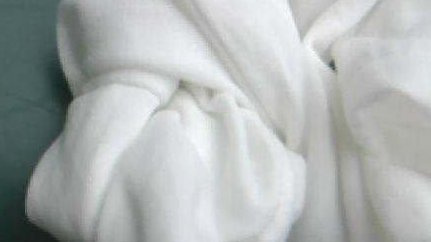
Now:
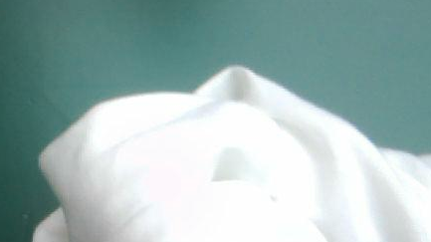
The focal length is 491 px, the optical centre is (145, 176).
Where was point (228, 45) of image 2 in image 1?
out of view
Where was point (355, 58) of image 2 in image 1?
out of view
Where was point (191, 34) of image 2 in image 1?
out of view
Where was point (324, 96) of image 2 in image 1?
out of view
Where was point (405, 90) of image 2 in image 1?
out of view
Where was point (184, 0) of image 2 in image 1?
out of view
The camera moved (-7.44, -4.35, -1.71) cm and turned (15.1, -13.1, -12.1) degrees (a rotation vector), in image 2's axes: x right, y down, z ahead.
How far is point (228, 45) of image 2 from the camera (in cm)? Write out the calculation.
Match in image 1: out of view, so can't triangulate
Depth by eye ≈ 20.5 cm
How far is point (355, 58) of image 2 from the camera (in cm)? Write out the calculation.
Match in image 1: out of view, so can't triangulate
Depth by eye ≈ 20.7 cm
